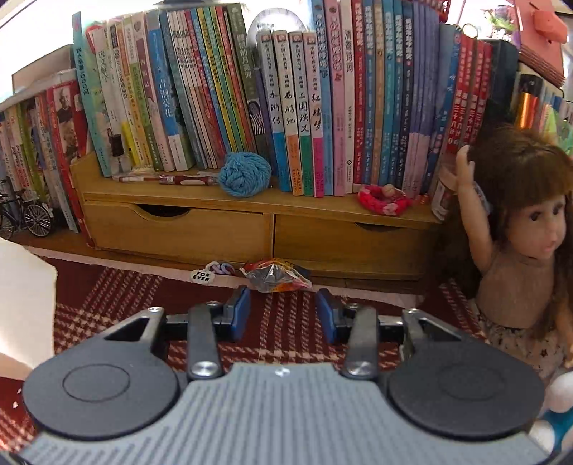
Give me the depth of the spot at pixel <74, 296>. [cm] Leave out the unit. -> 23.4
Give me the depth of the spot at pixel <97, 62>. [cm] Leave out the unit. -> 23.5
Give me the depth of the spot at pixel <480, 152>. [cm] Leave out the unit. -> 17.9
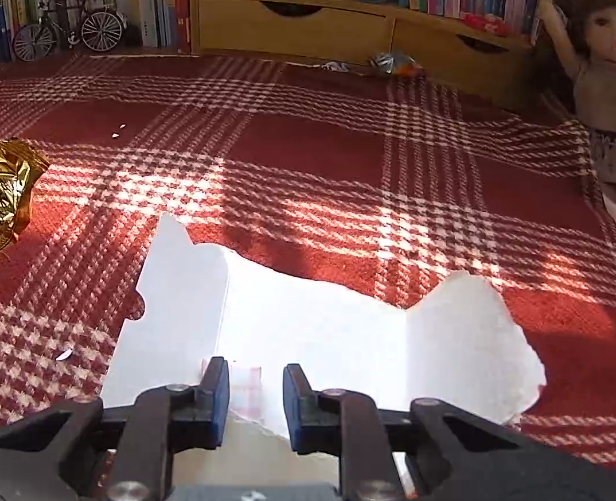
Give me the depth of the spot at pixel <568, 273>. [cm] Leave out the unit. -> 26.9
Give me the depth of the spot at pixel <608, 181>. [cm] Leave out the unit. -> 38.4
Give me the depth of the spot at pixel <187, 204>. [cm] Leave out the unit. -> 27.3
